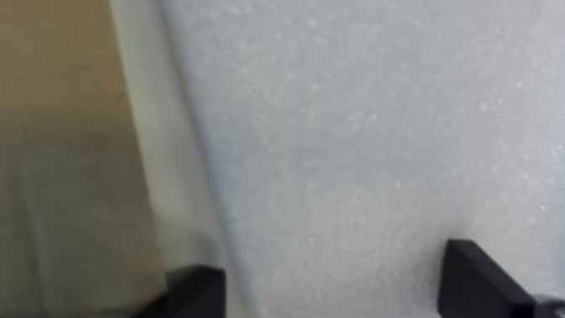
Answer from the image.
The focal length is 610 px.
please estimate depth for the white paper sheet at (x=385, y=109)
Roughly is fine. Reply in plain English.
The estimated depth of the white paper sheet at (x=385, y=109) from the camera is 16 cm.

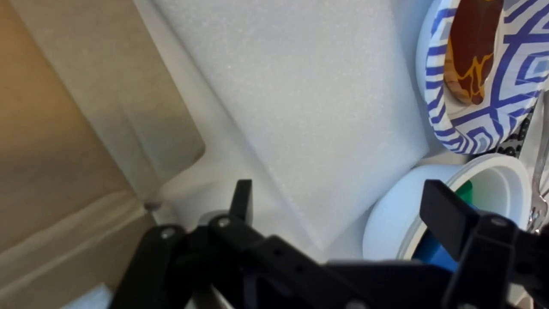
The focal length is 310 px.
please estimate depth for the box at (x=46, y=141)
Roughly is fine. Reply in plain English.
The estimated depth of the box at (x=46, y=141) from the camera is 13 cm.

